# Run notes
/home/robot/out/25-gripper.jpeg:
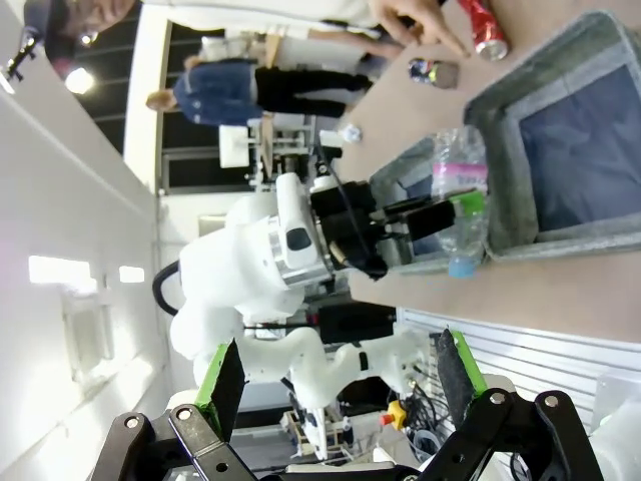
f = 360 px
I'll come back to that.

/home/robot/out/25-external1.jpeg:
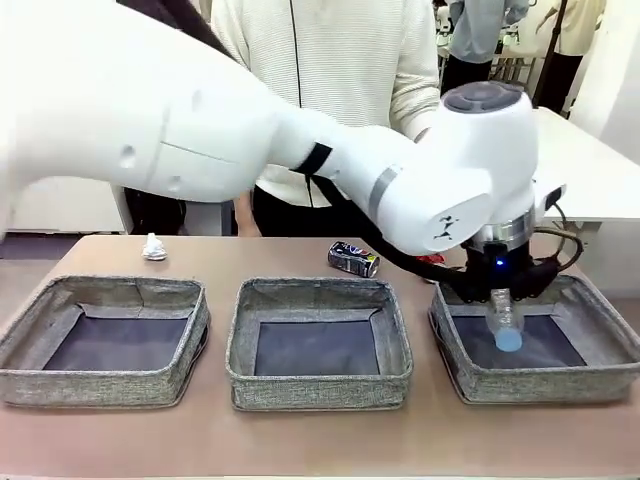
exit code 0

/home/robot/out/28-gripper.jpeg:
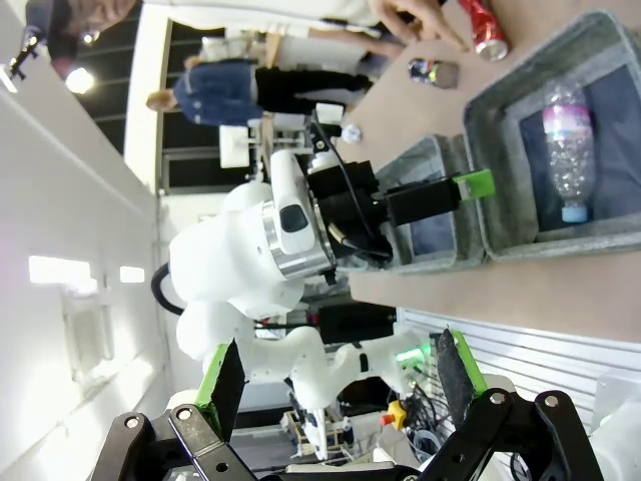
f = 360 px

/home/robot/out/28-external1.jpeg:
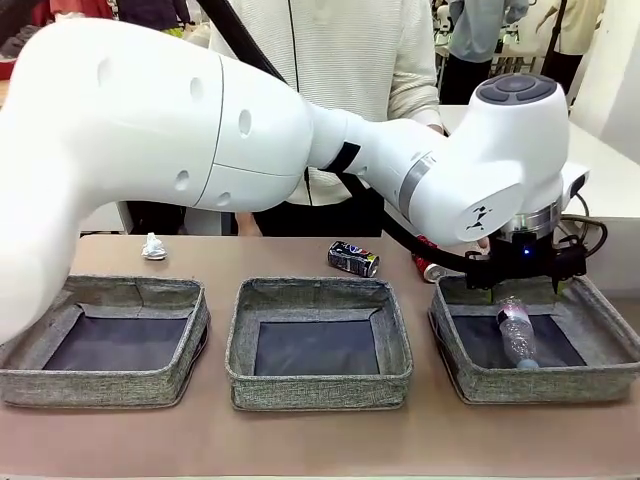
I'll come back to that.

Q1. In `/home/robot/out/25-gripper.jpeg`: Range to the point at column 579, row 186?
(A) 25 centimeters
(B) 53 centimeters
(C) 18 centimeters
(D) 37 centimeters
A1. (D) 37 centimeters

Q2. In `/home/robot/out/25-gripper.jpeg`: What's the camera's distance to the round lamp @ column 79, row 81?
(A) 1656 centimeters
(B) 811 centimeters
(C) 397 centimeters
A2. (C) 397 centimeters

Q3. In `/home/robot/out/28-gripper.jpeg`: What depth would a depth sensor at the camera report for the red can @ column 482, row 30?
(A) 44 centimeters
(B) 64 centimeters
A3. (A) 44 centimeters

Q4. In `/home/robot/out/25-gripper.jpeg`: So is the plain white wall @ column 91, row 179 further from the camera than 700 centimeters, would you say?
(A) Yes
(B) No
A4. (B) No

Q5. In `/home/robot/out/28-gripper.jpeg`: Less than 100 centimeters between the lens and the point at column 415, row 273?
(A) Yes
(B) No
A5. (A) Yes

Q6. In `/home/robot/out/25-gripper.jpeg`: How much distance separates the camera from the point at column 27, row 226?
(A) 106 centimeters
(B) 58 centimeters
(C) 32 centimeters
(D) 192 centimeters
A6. (D) 192 centimeters

